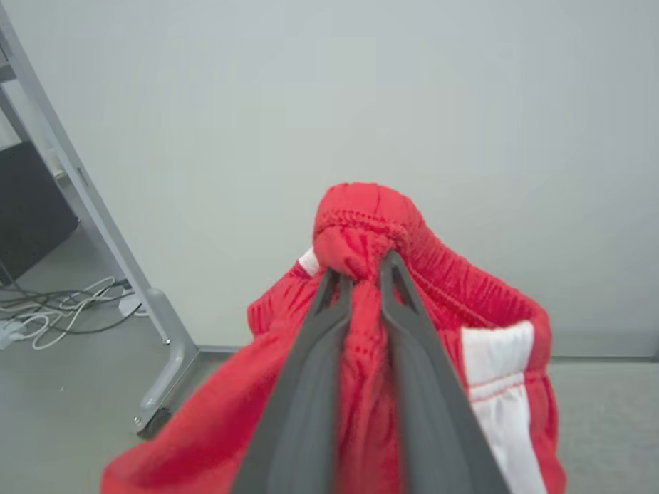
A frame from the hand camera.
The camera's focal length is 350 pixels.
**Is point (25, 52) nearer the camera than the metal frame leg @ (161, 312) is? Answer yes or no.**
Yes

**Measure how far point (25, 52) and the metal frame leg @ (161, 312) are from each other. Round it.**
Around 51 centimetres

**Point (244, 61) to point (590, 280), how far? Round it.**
Around 58 centimetres

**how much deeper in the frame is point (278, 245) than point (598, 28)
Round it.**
Around 29 centimetres

